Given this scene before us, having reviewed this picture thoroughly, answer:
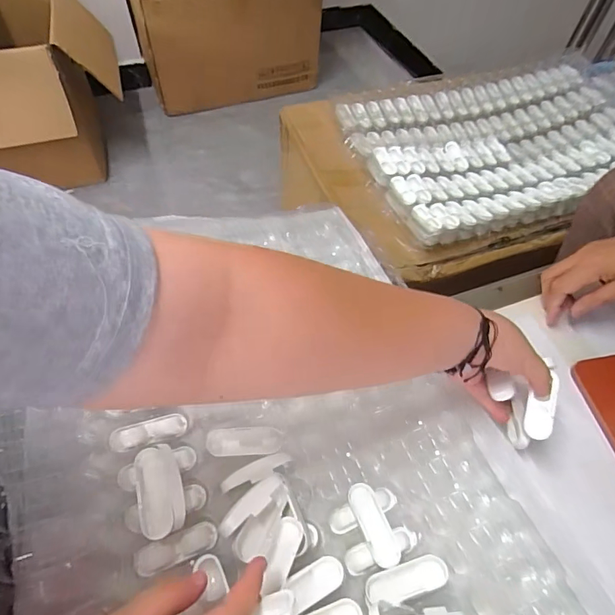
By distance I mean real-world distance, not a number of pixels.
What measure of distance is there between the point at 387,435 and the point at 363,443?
25 millimetres

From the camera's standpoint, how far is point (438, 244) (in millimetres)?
675

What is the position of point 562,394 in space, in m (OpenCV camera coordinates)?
(0.279, 0.096, 0.477)

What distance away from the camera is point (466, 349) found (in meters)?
0.36

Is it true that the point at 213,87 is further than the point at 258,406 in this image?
Yes

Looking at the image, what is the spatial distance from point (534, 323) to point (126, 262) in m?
0.51

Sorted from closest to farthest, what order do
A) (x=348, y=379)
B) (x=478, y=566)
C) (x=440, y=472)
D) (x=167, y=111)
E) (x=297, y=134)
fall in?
(x=348, y=379)
(x=478, y=566)
(x=440, y=472)
(x=297, y=134)
(x=167, y=111)

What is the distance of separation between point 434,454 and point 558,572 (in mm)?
130

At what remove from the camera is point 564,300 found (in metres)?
0.52

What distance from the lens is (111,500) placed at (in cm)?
34.3

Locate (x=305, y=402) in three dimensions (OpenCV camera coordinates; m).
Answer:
(-0.002, 0.096, 0.443)

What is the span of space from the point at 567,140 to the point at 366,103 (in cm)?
40.1

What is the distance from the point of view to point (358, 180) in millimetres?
764

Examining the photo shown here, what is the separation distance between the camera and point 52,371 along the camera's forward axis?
7.16 inches

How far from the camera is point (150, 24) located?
147.2 centimetres

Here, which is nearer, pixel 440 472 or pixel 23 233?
pixel 23 233

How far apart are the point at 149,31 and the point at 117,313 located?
170.5 centimetres

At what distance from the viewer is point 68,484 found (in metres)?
0.34

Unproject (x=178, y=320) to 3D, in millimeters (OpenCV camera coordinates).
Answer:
(-63, 6, 212)

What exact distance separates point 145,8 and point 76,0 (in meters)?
0.27

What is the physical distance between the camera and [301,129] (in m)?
0.84

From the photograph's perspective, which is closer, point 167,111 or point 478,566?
point 478,566

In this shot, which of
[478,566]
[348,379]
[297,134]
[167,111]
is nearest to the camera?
[348,379]
